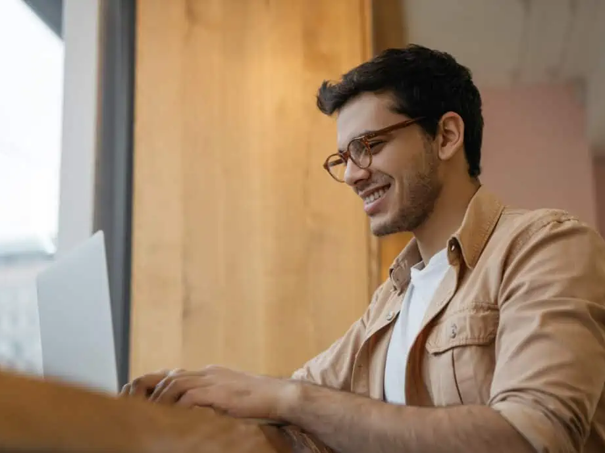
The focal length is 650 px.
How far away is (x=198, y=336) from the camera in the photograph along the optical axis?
1789 millimetres

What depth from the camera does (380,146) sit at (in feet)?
3.98

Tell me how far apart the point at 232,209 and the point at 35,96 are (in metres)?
0.61

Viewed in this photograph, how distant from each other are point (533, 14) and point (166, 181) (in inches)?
57.6

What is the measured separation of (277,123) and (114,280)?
642 millimetres

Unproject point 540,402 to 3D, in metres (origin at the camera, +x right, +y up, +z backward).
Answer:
(0.26, -0.20, -0.72)

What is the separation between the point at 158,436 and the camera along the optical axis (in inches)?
10.5

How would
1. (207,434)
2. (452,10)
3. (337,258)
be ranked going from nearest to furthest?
1. (207,434)
2. (337,258)
3. (452,10)

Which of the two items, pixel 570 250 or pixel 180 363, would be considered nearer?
pixel 570 250

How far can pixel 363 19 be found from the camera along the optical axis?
6.14 feet

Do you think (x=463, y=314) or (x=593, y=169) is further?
(x=593, y=169)

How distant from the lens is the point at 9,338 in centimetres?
113

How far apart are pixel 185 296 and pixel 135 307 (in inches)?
5.6

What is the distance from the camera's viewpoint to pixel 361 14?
6.15 ft

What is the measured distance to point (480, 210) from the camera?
3.51 feet

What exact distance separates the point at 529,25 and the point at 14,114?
179cm

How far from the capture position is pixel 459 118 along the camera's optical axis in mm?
1238

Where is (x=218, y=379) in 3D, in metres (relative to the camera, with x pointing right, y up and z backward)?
(-0.11, -0.20, -0.85)

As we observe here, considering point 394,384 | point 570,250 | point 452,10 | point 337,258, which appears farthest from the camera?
point 452,10

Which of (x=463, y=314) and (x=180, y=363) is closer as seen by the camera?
(x=463, y=314)

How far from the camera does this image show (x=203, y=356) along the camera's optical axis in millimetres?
1775

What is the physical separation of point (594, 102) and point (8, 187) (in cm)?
209

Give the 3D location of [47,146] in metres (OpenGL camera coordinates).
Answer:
(-0.69, 0.22, -1.78)
